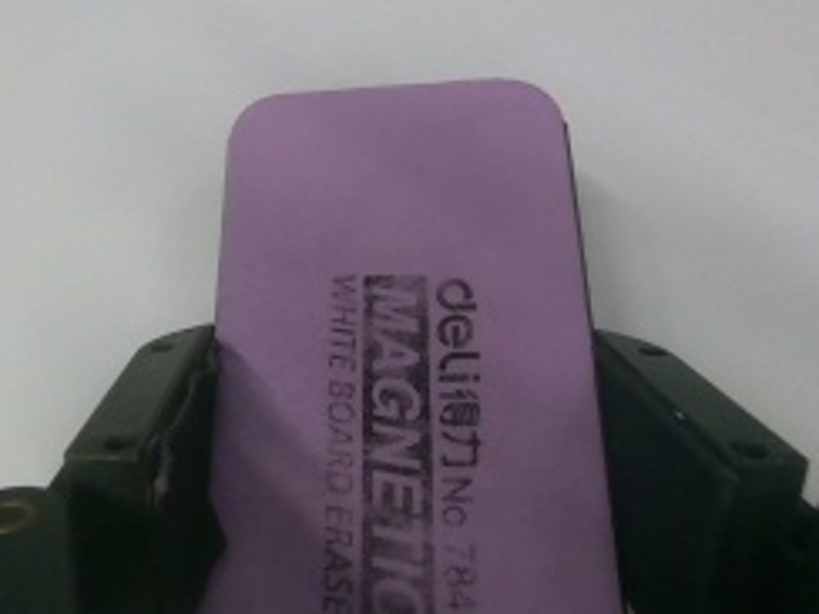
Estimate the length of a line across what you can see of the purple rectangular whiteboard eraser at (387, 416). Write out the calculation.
Real size ≈ 4.3 cm
Edges: (216, 416), (595, 416)
Size in pixels = 595 − 216 = 379 px
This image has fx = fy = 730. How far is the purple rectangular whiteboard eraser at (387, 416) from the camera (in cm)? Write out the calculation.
Depth = focal length × real size / size in pixels = 730 × 4.3 / 379 = 8.3 cm
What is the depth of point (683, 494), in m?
0.069
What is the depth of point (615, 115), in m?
0.138
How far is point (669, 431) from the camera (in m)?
0.071
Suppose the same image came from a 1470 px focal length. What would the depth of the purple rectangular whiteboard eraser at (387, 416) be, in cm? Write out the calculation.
Depth = focal length × real size / size in pixels = 1470 × 4.3 / 379 = 16.7 cm
